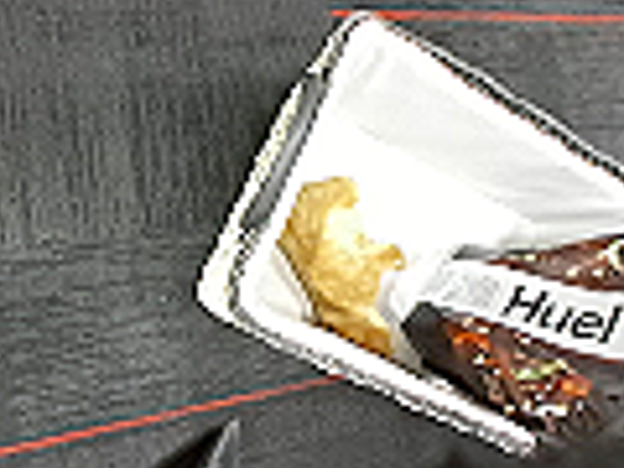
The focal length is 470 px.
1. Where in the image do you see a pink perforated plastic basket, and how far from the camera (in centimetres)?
No pink perforated plastic basket in view, so I can't say.
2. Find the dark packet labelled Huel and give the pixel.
(553, 330)
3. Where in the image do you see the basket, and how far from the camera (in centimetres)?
(439, 132), 49 cm
